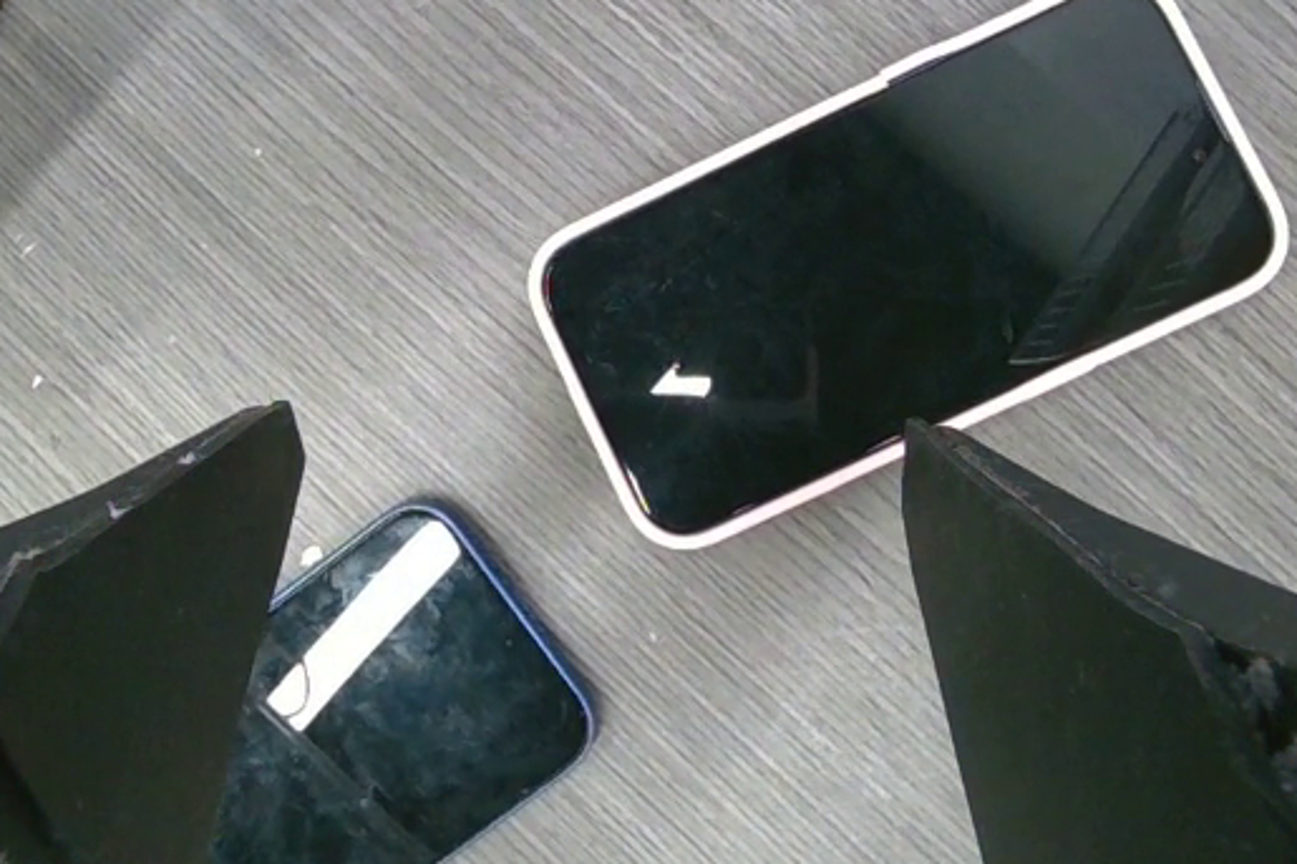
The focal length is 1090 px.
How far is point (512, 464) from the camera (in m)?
0.252
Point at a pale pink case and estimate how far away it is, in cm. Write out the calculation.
Position in the image: (915, 250)
Edges: (577, 411), (1229, 106)
Span in the image = √((1229 − 577)² + (411 − 106)²) = 720 px
Physical span ≈ 15.2 cm
Depth = focal length × physical span ÷ span in the image = 1090 × 15.2 ÷ 720 = 23.0 cm
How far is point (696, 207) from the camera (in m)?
0.238
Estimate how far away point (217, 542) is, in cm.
12.2
